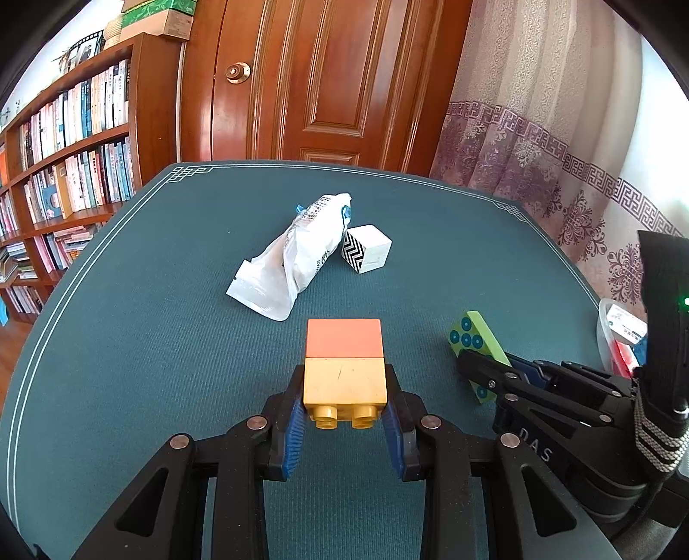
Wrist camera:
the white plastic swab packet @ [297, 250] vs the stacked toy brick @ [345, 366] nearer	The stacked toy brick
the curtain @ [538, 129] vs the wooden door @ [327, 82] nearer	The curtain
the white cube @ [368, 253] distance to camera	22.3 centimetres
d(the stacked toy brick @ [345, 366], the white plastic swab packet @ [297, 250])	10.1 centimetres
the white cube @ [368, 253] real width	4.7 centimetres
